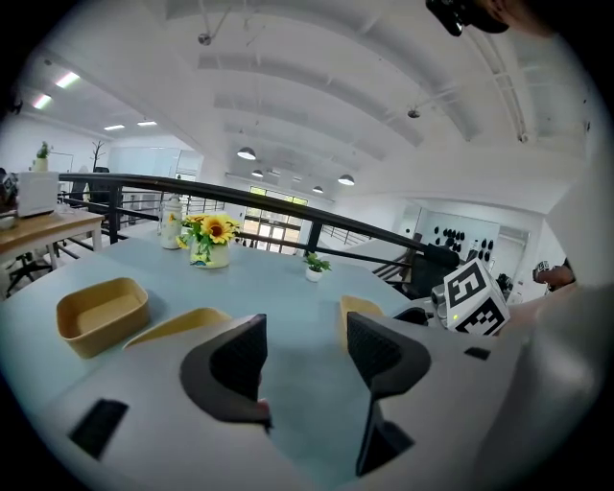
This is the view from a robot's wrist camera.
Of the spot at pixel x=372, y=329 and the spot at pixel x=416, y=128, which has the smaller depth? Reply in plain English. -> The spot at pixel x=372, y=329 is nearer.
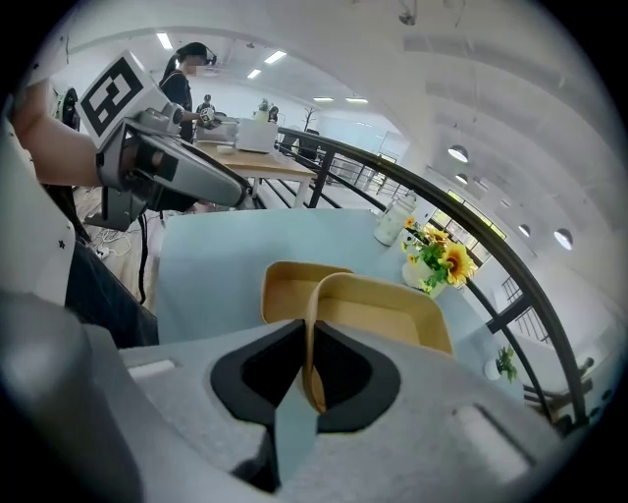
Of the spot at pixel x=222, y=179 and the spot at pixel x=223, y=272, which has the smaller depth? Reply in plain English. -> The spot at pixel x=222, y=179 is nearer.
